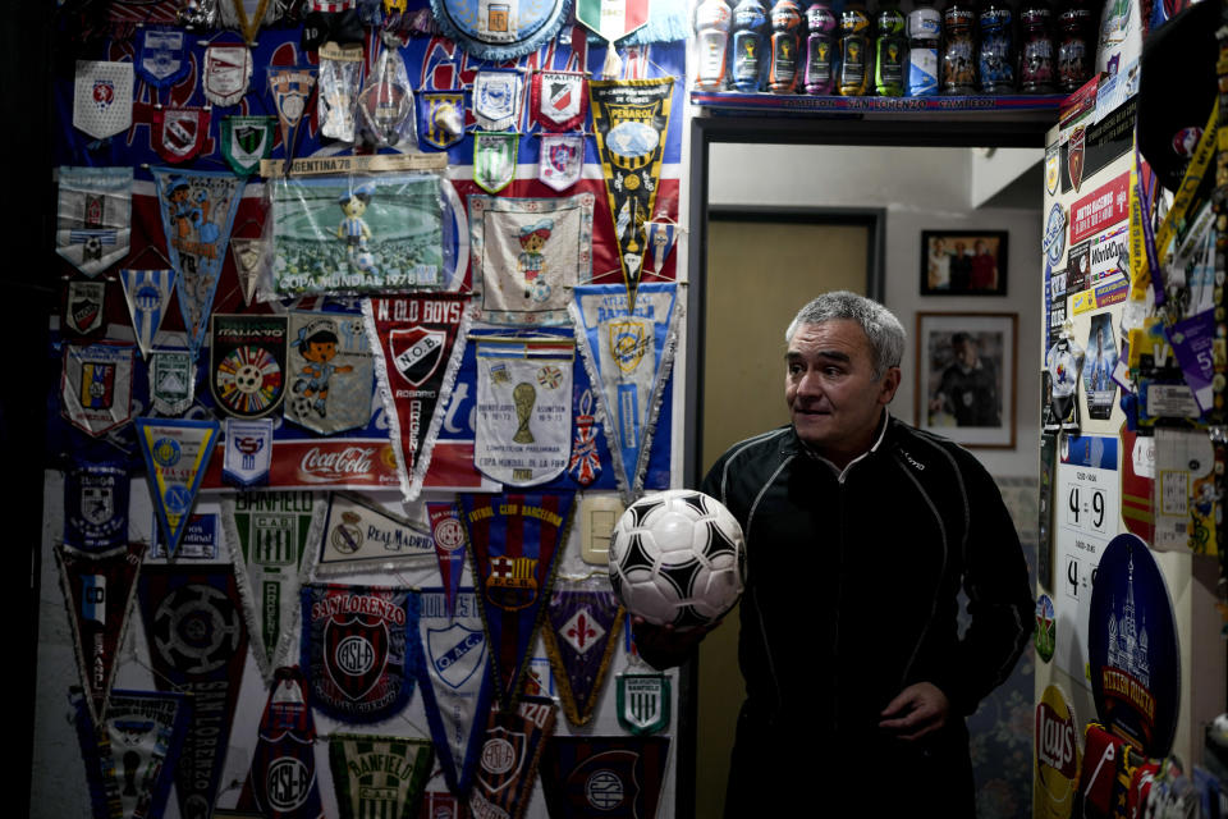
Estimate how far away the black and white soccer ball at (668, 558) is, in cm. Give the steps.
Opposite edges: (676, 489), (676, 627)
Real span ≈ 28.6 cm
Apparent span = 627 - 489 = 138 px
Focal length ≈ 790 px
Depth = focal length × real span / apparent span = 790 × 28.6 / 138 = 163.7 cm
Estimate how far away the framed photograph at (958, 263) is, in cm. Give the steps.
Opposite edges: (919, 263), (1008, 263)
Real span ≈ 36.6 cm
Apparent span = 1008 - 919 = 89 px
Depth = focal length × real span / apparent span = 790 × 36.6 / 89 = 324.9 cm
